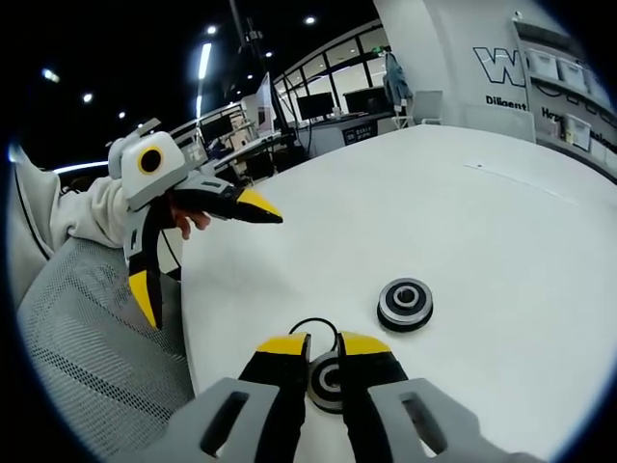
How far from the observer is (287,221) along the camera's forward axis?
323 millimetres

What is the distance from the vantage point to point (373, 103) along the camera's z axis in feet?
6.707

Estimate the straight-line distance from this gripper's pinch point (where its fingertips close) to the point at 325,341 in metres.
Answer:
0.027

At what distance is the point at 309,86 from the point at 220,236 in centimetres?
506.4

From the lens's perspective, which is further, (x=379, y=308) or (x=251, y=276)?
(x=251, y=276)

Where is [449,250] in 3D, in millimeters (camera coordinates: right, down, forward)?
(136, 14, 180)

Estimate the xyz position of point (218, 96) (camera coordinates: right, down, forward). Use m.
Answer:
(-2.592, -3.635, 3.891)

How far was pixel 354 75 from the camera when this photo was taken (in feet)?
9.552

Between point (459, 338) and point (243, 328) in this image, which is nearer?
point (459, 338)

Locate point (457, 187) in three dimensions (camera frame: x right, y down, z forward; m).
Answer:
(0.230, -0.082, 0.274)

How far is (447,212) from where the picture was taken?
0.230 meters

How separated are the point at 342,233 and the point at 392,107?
2.515m

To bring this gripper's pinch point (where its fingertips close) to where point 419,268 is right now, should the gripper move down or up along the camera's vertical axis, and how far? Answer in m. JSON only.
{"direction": "up", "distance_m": 0.032}

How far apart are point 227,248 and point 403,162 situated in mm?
411

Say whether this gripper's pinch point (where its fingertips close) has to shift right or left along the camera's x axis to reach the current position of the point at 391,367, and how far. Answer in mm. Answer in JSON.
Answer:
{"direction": "right", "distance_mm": 26}

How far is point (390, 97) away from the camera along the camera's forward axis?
191.4 cm

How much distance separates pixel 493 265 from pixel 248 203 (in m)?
0.244

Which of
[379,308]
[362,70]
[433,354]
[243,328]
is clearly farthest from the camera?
[362,70]

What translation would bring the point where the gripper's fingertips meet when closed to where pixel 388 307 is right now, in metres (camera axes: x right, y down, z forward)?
(0.046, -0.011, 0.009)

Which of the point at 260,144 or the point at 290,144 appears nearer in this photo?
the point at 260,144

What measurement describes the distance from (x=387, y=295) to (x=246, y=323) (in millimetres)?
131

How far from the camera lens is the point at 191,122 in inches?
167.84

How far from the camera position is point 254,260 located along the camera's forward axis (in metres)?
0.258

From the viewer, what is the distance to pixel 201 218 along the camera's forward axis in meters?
0.216

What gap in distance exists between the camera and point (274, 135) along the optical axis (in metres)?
0.641

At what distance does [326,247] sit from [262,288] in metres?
0.088

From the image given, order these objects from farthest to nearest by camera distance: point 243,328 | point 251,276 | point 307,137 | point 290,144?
point 307,137 → point 290,144 → point 251,276 → point 243,328
